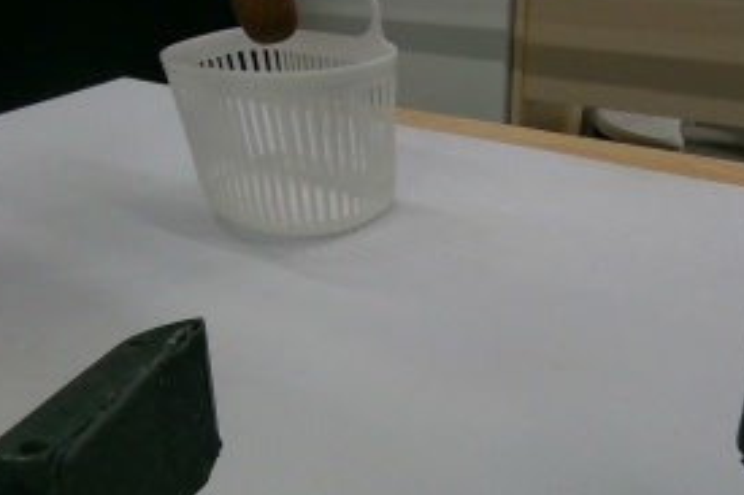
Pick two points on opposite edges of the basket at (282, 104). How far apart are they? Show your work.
Real size ≈ 12.0 cm
Opposite edges: (195, 158), (393, 93)
Size in pixels = √((393 − 195)² + (158 − 93)²) = 208 px
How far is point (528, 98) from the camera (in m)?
1.51
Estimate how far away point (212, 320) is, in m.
0.28
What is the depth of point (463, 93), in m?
1.56
